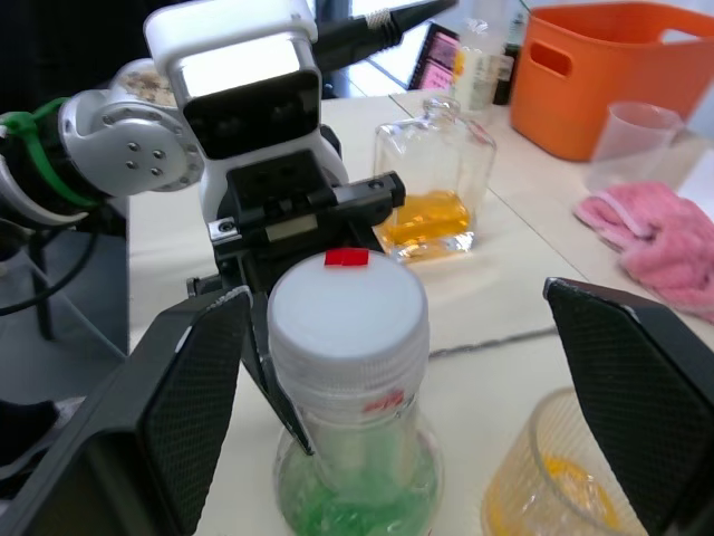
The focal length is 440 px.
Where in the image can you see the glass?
(551,469)

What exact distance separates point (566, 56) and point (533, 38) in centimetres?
5.8

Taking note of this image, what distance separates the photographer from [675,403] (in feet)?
0.20

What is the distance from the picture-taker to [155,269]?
383 millimetres

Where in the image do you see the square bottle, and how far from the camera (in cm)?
(434,195), 37.1 cm

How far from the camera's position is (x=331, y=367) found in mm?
90

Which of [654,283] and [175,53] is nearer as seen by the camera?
[175,53]

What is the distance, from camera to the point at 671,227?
382 mm

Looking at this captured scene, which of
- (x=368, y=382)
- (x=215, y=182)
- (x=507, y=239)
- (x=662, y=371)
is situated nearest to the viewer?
(x=662, y=371)

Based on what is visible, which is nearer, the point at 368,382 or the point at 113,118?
the point at 368,382

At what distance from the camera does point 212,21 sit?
119 mm

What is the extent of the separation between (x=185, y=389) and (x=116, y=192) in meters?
0.21

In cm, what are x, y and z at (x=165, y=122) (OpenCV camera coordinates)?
(-9.3, -6.8, 21.1)

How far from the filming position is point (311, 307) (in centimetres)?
9.9

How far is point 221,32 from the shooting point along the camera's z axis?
119 mm

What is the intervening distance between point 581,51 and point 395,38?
16.66 inches

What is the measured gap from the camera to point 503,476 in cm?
22.6

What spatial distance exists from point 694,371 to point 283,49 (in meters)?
0.12

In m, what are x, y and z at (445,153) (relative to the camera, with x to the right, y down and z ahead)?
(0.072, -0.088, 0.354)
